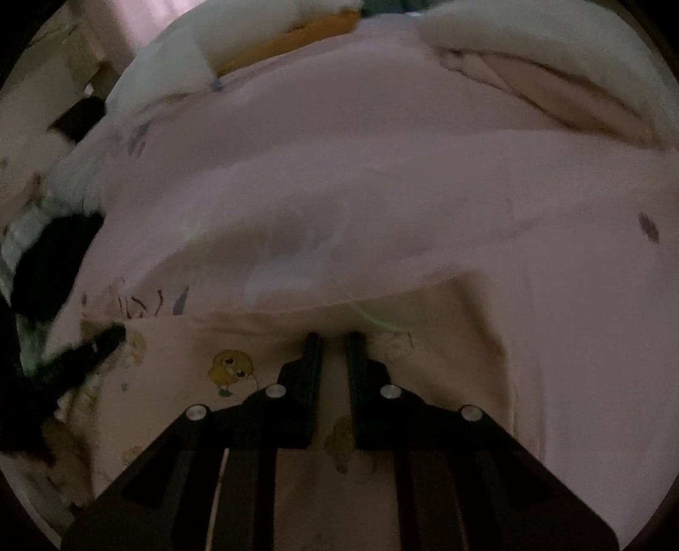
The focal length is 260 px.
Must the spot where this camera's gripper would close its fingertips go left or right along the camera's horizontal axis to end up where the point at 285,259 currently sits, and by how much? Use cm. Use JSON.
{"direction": "left", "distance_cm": 2.8}

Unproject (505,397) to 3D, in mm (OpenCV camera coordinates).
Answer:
(56, 38, 69)

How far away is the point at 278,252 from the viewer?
0.441 ft

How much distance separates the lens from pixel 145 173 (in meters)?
0.319

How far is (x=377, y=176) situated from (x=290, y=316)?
0.091 m

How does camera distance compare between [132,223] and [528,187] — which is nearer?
[528,187]

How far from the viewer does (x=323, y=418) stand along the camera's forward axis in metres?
0.089

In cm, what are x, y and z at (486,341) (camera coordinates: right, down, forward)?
(5.1, 2.0, 8.0)

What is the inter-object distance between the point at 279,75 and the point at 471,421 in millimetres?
332

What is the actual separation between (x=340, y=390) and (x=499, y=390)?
5.7 cm

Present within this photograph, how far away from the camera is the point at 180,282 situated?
0.152 meters

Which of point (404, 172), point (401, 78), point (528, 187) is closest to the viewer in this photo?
point (528, 187)

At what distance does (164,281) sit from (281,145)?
14.9cm

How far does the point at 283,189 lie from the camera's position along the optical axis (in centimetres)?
16.7

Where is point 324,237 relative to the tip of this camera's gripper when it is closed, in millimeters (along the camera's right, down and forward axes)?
(-8, -59, 1)

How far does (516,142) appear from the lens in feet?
0.385

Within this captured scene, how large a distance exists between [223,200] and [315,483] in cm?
20.1

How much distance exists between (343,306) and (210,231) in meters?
0.119

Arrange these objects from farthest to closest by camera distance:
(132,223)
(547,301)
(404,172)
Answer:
(132,223) > (404,172) > (547,301)

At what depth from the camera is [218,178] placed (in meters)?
0.224

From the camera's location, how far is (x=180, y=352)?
0.397 feet

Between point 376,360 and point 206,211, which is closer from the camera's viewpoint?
point 376,360

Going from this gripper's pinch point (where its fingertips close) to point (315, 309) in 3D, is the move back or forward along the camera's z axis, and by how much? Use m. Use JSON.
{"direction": "back", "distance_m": 0.021}

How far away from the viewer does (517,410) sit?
6.8cm

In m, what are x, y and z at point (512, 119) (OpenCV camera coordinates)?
(0.118, -0.112, 0.125)

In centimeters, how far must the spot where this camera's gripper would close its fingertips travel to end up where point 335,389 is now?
3.6

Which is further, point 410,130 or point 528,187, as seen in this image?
point 410,130
